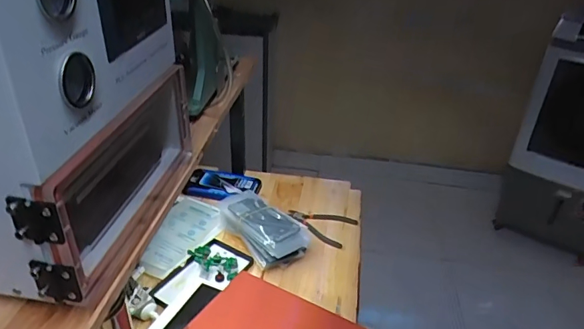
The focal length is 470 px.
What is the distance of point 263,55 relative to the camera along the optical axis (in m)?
1.576

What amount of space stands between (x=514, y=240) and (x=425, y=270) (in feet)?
1.674

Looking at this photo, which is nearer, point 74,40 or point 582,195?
point 74,40

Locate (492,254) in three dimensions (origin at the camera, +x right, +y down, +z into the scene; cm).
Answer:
(76.9, 34.4, 178.4)

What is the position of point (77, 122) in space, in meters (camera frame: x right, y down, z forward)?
(-0.174, -0.034, 0.378)

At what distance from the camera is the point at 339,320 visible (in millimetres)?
735

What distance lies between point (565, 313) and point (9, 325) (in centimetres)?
194.3

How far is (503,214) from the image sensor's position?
1.690 metres

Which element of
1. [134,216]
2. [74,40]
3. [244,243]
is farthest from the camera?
[244,243]

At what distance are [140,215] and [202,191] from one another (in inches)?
19.50

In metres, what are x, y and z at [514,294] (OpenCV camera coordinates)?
(0.877, 0.512, 1.833)

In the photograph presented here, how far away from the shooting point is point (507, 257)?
5.810 feet

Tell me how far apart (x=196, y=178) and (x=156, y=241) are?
19.4 centimetres

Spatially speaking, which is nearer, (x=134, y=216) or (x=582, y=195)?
(x=134, y=216)

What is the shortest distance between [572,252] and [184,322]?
1.513 m

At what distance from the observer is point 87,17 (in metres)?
0.378

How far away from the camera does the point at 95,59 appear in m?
0.392

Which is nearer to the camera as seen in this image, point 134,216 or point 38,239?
point 38,239

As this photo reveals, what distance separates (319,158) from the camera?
215.0 centimetres

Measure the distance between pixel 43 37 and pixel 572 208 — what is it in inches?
66.42

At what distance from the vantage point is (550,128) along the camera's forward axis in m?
1.433

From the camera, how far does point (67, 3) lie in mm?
348

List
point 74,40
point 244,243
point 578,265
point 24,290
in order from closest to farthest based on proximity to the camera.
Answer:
1. point 74,40
2. point 24,290
3. point 244,243
4. point 578,265
